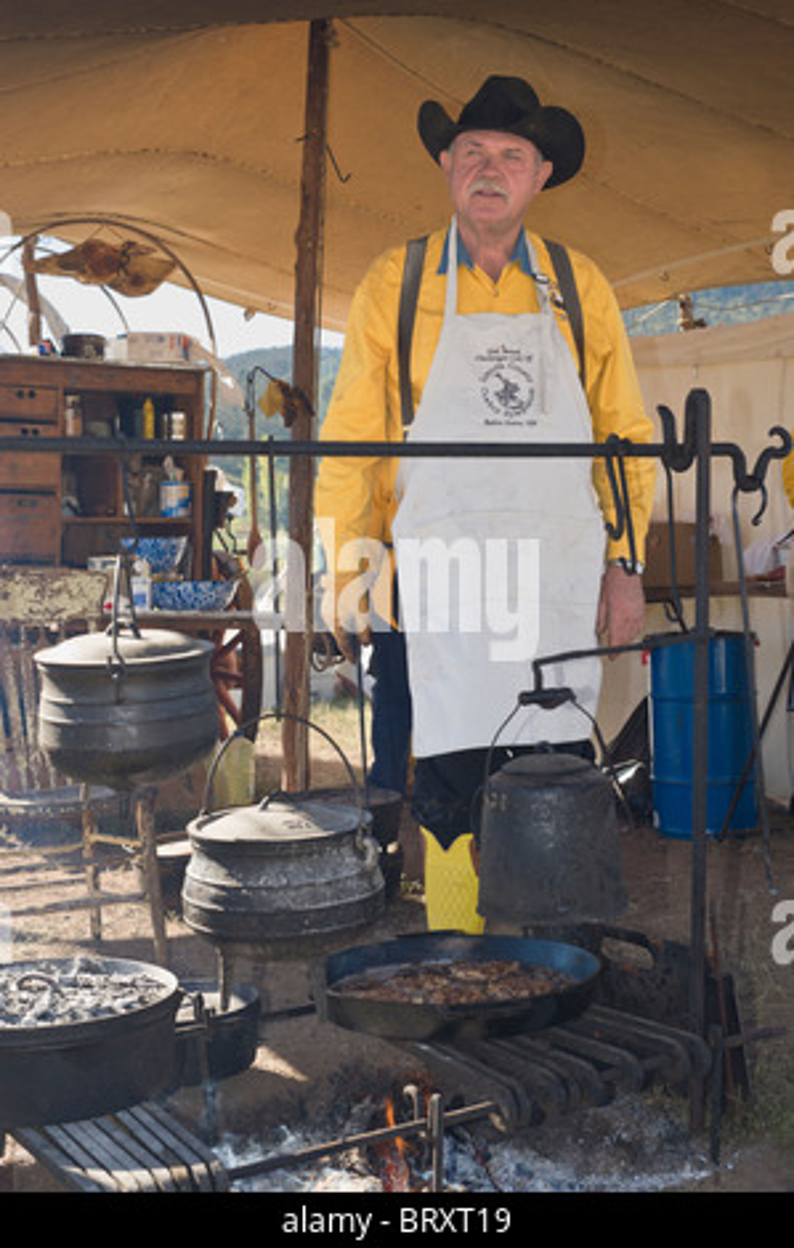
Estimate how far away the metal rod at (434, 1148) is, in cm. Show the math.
Edges: (436, 1093), (435, 1192)
Real span ≈ 18.5 cm
Apparent span = √((436 − 435)² + (1192 − 1093)²) = 99 px
Focal length ≈ 1400 px
Depth = focal length × real span / apparent span = 1400 × 18.5 / 99 = 261.6 cm
